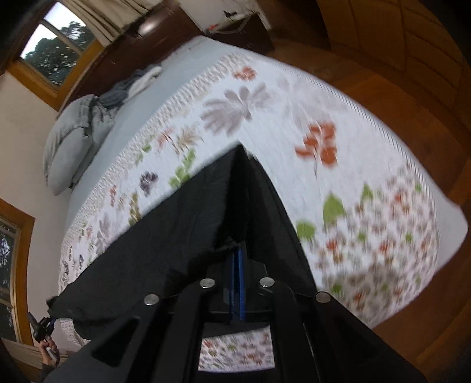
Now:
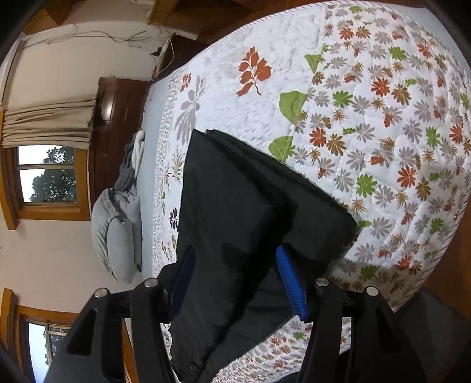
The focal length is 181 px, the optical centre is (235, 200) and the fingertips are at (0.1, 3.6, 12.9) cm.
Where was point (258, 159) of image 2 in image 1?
[284, 223]
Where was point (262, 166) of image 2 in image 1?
[286, 233]
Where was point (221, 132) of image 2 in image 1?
[264, 172]
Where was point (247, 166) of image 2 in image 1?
[274, 222]
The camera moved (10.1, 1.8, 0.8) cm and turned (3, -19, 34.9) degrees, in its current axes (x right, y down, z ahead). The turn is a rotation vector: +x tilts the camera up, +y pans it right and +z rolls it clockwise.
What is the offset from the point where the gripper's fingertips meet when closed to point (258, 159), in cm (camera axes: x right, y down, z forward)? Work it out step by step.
Match in image 1: (284, 223)
Lens distortion: small
Without the rotation = (284, 223) rotated by (-3, 19, -34.9) degrees = (363, 179)
Disparity in x = 363 − 258 = 105 px
Pixels from centre = 363 − 235 = 128 px
Depth = (focal length × move right − pixels from centre × move ahead) / disparity = (181 × 10.1 − 128 × 0.8) / 105 = (1828.1 − 102.4) / 105 = 1725.7 / 105 = 16.4 cm
Right of the camera = (x − centre x) × depth / focal length = (258 − 235) × 16.4 / 181 = 2.1 cm
Down from the camera = (y − centre y) × depth / focal length = (159 − 200) × 16.4 / 181 = -3.7 cm
From the fingertips = (right, down, depth) − fingertips = (2.1, -3.7, 16.4) − (0.1, 3.6, 12.9) = (2.0, -7.3, 3.5) cm
Between the fingers? no
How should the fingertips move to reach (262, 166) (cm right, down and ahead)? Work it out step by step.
Match in image 1: (286, 233)
Lens distortion: small
Without the rotation = (286, 233) rotated by (-3, 19, -34.9) degrees = (373, 187)
Disparity in x = 373 − 262 = 111 px
Pixels from centre = 373 − 235 = 138 px
Depth = (focal length × move right − pixels from centre × move ahead) / disparity = (181 × 10.1 − 138 × 0.8) / 111 = (1828.1 − 110.4) / 111 = 1717.7 / 111 = 15.5 cm
Right of the camera = (x − centre x) × depth / focal length = (262 − 235) × 15.5 / 181 = 2.3 cm
Down from the camera = (y − centre y) × depth / focal length = (166 − 200) × 15.5 / 181 = -2.9 cm
From the fingertips = (right, down, depth) − fingertips = (2.3, -2.9, 15.5) − (0.1, 3.6, 12.9) = (2.2, -6.5, 2.6) cm
Between the fingers? no
